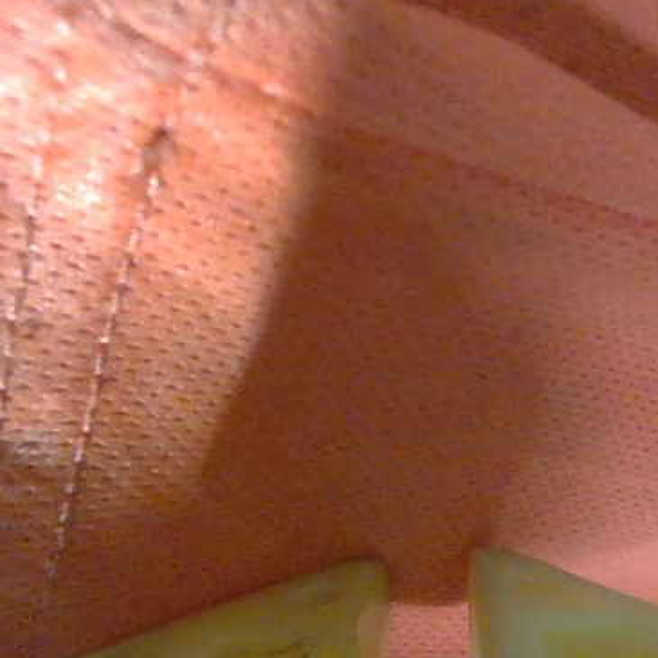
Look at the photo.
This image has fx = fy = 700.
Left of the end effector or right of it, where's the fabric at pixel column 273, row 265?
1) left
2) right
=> 1)
